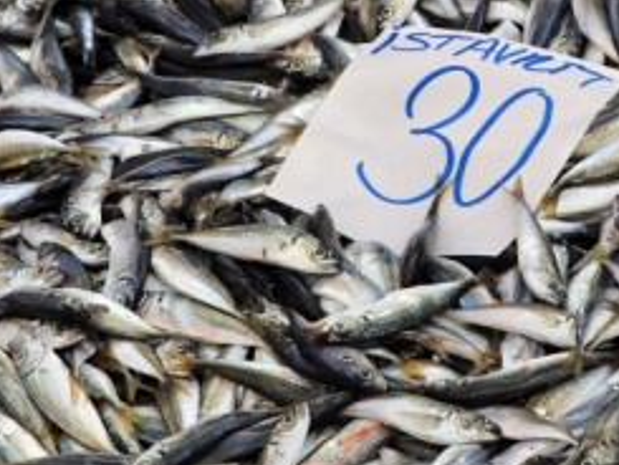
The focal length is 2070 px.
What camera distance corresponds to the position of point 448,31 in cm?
310

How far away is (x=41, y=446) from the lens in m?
2.53

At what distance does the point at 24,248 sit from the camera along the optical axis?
2.83 metres

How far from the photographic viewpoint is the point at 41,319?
2.63 metres

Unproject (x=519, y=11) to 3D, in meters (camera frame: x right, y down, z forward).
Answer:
(0.32, -0.34, 3.16)

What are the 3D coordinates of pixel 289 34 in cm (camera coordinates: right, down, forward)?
(-3, -30, 314)

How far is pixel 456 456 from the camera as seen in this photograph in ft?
7.89

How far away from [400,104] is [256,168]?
227 mm

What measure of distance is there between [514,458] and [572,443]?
0.07 m

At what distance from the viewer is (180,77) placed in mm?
3143

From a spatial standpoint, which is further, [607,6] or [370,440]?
[607,6]

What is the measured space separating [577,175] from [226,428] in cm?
65

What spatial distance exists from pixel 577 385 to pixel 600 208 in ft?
1.18

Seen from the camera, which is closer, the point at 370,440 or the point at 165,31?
the point at 370,440

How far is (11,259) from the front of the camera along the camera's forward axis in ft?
9.10

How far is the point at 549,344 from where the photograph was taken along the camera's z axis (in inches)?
99.8

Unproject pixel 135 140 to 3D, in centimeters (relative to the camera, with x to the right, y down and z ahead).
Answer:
(-25, -13, 297)

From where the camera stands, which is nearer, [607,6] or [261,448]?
[261,448]

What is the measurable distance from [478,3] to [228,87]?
0.42 metres

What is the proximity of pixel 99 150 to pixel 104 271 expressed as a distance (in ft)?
0.82

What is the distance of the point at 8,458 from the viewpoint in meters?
2.52
